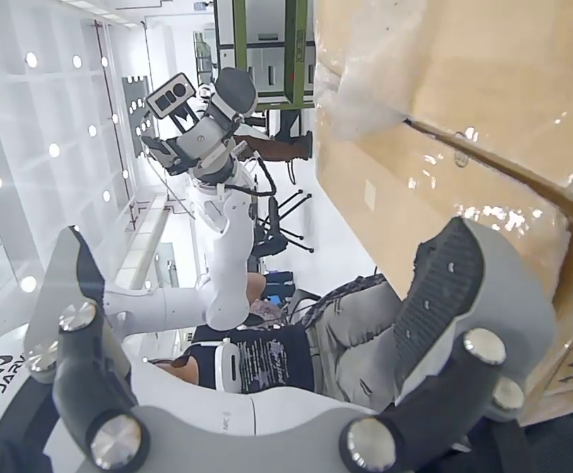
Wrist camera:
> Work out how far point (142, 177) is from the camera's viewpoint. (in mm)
From the viewpoint of this photo, point (142, 177) is 6727 mm away.
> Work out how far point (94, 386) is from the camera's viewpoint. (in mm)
From the viewpoint of this photo, point (94, 386) is 67 mm away.
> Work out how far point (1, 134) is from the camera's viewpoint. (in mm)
From the viewpoint of this photo, point (1, 134) is 4313 mm away.
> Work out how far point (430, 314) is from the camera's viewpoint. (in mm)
From the viewpoint of this photo, point (430, 314) is 85 mm away.
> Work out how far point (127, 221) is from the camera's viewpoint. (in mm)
From the viewpoint of this photo, point (127, 221) is 6392 mm away.
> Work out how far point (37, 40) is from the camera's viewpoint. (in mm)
From the viewpoint of this photo, point (37, 40) is 4857 mm away.
